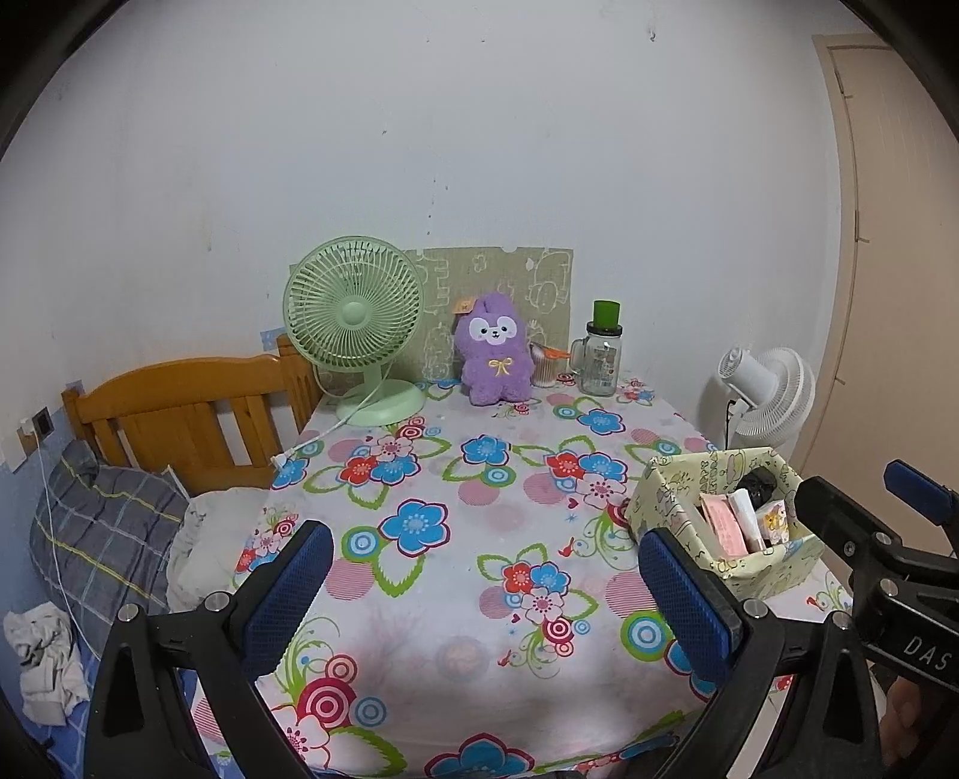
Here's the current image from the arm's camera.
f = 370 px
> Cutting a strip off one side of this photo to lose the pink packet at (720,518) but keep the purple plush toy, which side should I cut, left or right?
right
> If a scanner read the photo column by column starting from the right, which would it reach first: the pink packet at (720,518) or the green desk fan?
the pink packet
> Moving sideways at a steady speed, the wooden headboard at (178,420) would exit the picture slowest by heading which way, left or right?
right
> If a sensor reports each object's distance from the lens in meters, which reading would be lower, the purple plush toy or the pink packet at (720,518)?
the pink packet
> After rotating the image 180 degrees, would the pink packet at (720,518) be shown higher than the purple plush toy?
yes
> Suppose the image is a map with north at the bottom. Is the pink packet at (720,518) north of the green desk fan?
yes
